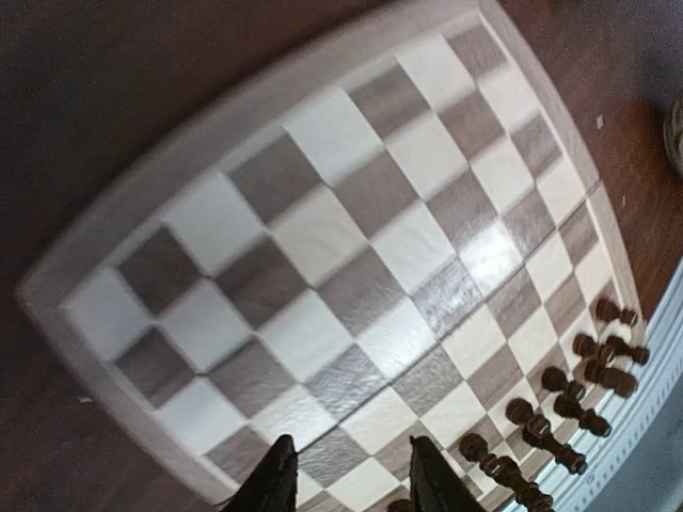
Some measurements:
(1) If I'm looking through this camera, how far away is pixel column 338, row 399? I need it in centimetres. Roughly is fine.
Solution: Approximately 16 centimeters.
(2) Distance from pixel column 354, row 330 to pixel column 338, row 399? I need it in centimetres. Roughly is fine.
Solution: Approximately 3 centimeters.
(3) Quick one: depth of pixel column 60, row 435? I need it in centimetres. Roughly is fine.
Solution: Approximately 15 centimeters.
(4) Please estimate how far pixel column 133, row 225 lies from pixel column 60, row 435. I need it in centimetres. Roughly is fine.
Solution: Approximately 14 centimeters.
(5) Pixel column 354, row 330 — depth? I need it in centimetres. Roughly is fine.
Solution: Approximately 15 centimeters.
